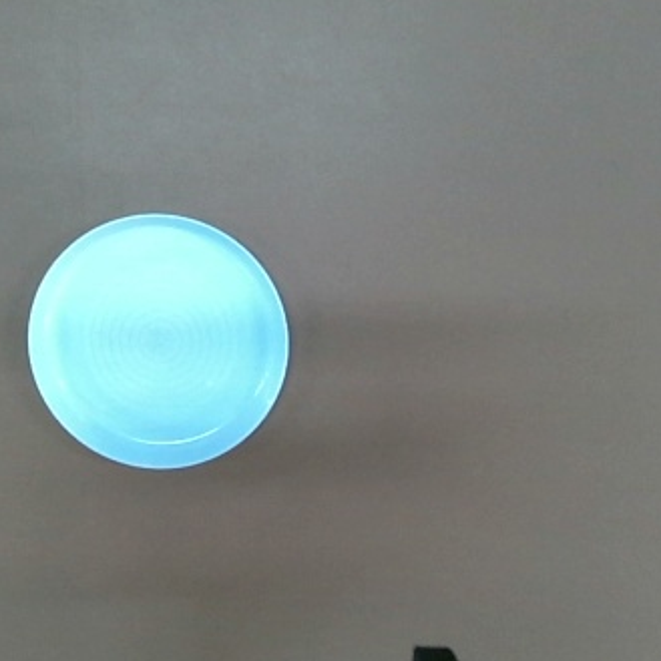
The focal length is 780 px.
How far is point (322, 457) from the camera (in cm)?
59.4
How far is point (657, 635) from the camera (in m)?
0.629
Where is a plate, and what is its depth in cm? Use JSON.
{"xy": [159, 338], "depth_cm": 57.0}
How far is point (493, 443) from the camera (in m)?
0.590
